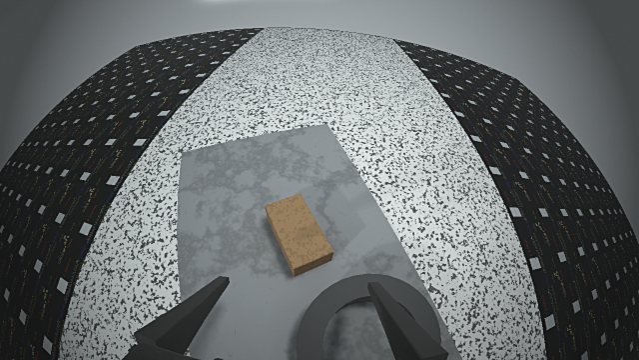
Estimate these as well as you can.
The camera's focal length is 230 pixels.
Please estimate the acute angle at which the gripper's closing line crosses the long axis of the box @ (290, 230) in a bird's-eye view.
63°

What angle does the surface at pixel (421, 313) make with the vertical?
90°

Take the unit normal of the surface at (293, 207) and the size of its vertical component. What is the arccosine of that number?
0°

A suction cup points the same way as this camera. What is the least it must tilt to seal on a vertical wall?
48°

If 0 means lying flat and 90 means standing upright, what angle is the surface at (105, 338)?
0°

